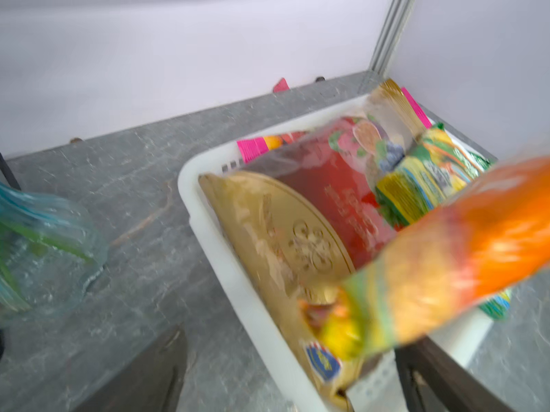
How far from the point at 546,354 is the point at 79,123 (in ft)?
2.310

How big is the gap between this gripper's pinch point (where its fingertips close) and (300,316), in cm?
7.3

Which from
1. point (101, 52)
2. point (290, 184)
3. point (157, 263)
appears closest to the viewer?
point (290, 184)

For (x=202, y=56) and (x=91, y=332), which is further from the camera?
(x=202, y=56)

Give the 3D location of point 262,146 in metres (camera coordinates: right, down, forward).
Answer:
(-0.013, -0.062, 0.258)

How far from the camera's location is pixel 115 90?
14.58 inches

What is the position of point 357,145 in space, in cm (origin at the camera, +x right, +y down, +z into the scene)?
(7.9, -5.4, 21.6)

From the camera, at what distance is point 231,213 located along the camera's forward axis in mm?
195

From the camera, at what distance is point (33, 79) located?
317mm

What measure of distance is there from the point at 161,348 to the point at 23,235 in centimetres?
20.9

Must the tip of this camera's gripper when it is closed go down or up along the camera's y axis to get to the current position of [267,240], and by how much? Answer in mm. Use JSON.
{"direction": "up", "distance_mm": 24}

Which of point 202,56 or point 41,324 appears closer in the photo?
point 41,324

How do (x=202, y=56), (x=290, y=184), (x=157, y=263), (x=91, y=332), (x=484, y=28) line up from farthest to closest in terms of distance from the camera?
(x=484, y=28) > (x=202, y=56) > (x=157, y=263) > (x=91, y=332) > (x=290, y=184)

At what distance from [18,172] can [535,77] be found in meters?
0.878

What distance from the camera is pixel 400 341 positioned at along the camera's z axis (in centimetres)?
6.7

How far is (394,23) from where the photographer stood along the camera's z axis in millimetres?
575

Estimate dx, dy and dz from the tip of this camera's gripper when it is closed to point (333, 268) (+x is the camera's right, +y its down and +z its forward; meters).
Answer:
(0.037, -0.007, 0.072)

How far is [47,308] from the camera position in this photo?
0.245 metres

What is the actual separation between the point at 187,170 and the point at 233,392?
0.661ft

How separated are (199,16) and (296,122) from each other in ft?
0.805

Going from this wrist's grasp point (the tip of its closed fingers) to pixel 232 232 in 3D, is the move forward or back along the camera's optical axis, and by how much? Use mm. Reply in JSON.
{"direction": "forward", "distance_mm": 99}

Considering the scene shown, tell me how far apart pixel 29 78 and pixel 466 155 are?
53.3 cm

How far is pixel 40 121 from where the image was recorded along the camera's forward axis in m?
0.346

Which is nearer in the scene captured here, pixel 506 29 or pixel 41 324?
pixel 41 324

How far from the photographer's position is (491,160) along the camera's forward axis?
48.9 centimetres

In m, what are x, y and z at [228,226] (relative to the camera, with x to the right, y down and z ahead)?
(-0.038, 0.016, 0.197)

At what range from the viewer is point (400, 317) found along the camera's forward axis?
2.54 inches
